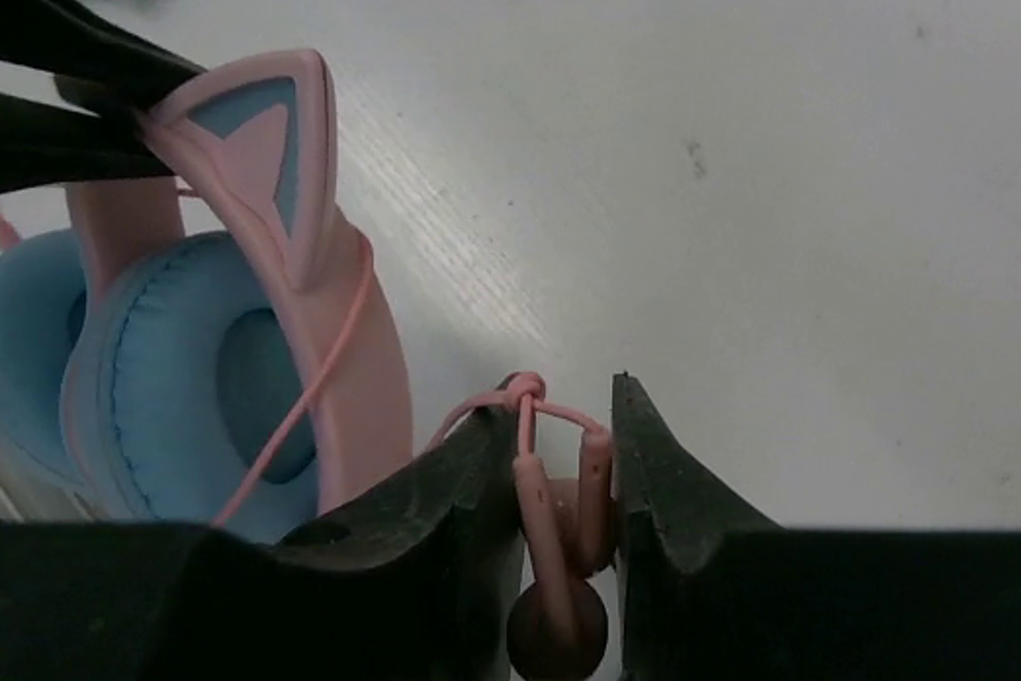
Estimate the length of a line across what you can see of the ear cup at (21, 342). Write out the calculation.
Actual size: about 6.6 cm
Edge pixels: (19, 463), (23, 242)
Apparent size = sqrt((23 - 19)^2 + (463 - 242)^2) = 221 px
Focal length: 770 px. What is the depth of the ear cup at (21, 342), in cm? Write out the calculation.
Distance = focal length * actual size / apparent size = 770 * 6.6 / 221 = 23.0 cm
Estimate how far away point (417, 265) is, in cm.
45.3
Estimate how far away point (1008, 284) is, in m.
0.46
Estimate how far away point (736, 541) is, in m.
0.03
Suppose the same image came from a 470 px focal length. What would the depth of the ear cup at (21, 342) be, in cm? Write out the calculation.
Distance = focal length * actual size / apparent size = 470 * 6.6 / 221 = 14.0 cm
